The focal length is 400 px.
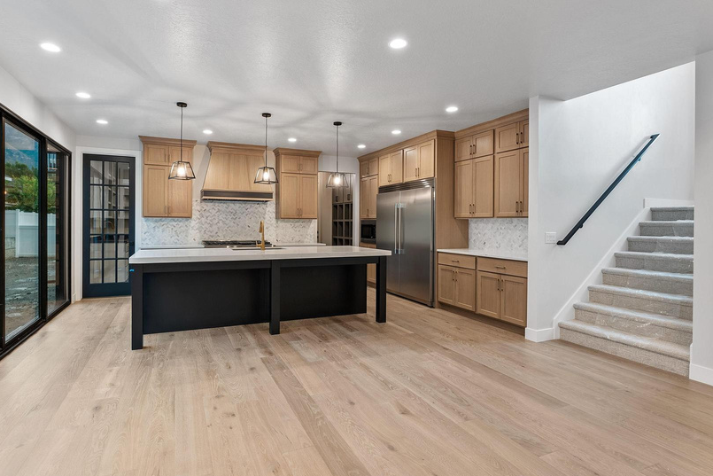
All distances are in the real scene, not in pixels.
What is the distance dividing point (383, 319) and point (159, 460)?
319 cm

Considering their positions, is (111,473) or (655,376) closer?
(111,473)

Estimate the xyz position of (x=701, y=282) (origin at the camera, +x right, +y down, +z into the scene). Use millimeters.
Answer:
(2695, 339, 3330)

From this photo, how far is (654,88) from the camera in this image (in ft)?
16.9

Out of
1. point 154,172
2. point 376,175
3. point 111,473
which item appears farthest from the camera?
point 376,175

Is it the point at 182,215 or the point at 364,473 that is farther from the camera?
the point at 182,215

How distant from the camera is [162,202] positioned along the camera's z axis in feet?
19.7

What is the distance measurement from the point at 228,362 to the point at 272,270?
1.12m

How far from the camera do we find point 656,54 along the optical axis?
3234 mm

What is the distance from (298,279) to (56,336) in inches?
103

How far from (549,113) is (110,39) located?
416 cm

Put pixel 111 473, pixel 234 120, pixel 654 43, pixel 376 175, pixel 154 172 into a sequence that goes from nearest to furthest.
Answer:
pixel 111 473 → pixel 654 43 → pixel 234 120 → pixel 154 172 → pixel 376 175

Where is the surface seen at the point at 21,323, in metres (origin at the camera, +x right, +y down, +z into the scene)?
(-3.52, 0.89, 3.99)

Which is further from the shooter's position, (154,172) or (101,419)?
(154,172)

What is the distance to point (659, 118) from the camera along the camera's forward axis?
5169 mm

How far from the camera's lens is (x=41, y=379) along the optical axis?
115 inches

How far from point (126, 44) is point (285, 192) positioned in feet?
13.1

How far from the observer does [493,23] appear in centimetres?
270

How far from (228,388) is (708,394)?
137 inches

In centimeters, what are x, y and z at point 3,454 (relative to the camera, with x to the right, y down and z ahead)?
(-184, 112, 199)

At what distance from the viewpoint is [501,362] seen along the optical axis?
3.63 m

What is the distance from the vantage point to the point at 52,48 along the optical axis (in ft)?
9.52

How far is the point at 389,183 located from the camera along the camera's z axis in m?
6.77
